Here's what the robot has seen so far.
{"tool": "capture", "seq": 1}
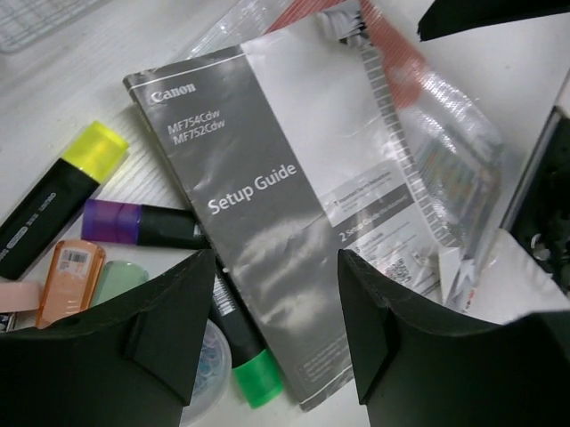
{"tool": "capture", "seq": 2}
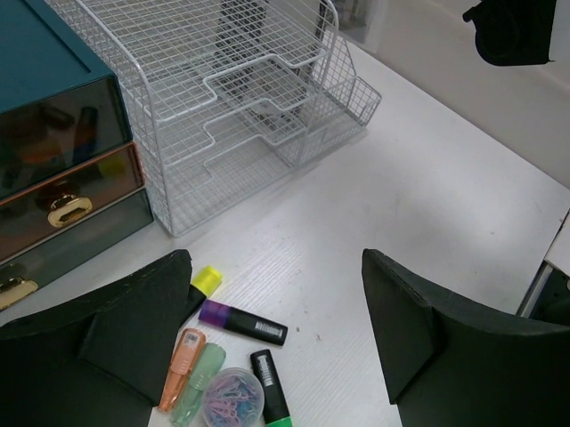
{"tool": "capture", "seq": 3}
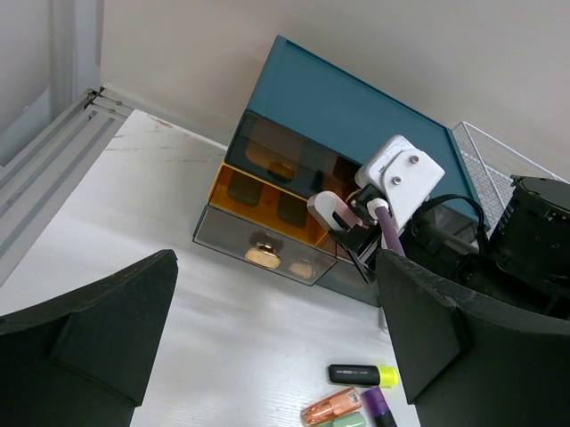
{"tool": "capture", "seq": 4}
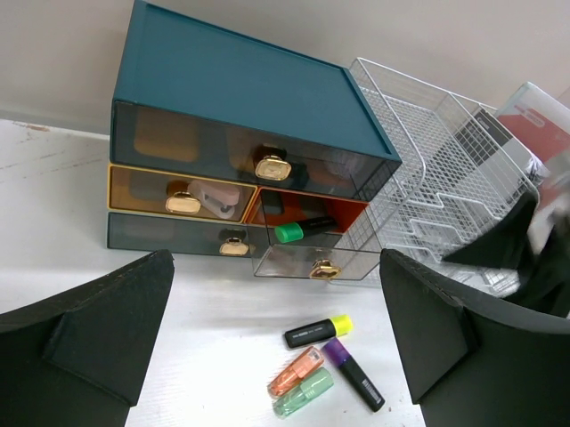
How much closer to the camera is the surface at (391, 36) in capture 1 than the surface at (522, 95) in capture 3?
24.0 centimetres
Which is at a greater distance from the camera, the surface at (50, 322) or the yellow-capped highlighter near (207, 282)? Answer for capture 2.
the yellow-capped highlighter near (207, 282)
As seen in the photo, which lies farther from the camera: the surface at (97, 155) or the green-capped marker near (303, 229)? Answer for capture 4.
the surface at (97, 155)
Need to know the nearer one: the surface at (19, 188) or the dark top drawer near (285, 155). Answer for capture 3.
the dark top drawer near (285, 155)
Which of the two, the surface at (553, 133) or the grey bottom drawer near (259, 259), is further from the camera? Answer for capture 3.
the surface at (553, 133)
